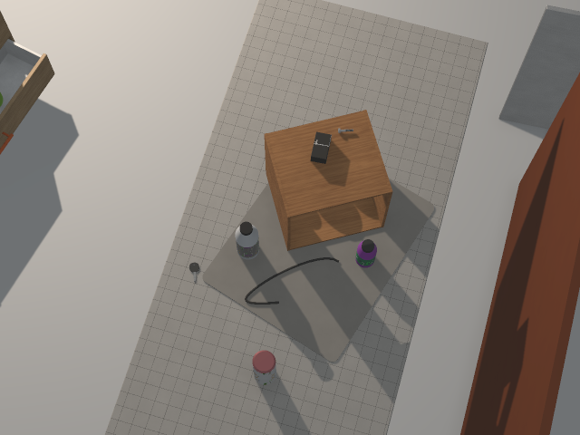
the surface at x=436, y=267 rearward offset from the can seen at x=264, y=367 - 1.09 m.
the bottle seen at x=247, y=241 distance from viewpoint - 2.45 m.
farther object (the surface at x=312, y=177 | the surface at x=495, y=286) - The surface at x=495, y=286.
